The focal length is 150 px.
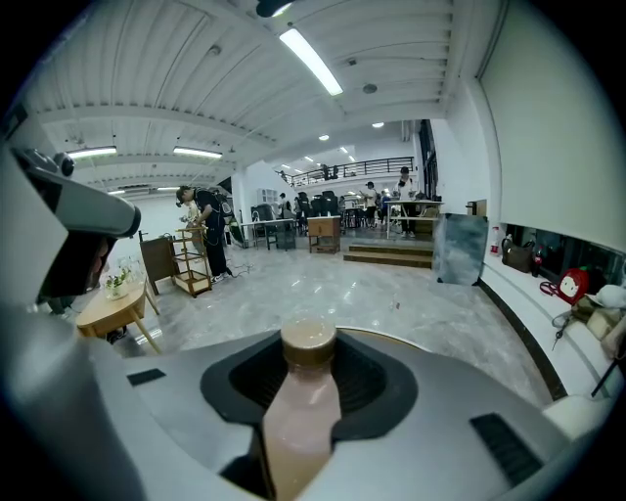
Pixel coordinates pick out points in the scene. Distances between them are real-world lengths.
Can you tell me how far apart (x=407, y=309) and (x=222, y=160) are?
5.354 metres

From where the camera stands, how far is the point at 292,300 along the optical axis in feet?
4.455

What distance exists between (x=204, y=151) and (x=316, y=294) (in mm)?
3720

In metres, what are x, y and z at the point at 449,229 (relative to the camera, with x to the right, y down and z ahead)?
(1.442, -0.274, 1.220)

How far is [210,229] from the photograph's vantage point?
5.610 feet

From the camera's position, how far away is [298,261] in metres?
2.577

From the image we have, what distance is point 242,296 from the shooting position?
4.841ft

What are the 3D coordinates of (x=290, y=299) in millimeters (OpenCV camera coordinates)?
(-218, 427, 1371)

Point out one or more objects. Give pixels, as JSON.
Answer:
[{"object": "tan cap", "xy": [309, 337]}, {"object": "small container", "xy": [293, 420]}]

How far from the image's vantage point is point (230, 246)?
4.429m

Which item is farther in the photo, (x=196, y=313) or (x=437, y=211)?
(x=437, y=211)

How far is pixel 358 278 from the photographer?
1748mm

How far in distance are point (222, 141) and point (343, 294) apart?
404.9cm

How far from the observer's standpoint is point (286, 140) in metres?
3.020

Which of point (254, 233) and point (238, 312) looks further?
point (254, 233)

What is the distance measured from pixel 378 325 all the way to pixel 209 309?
4.836 ft

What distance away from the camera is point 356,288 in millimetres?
1506

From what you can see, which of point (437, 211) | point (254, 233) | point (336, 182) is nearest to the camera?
point (437, 211)
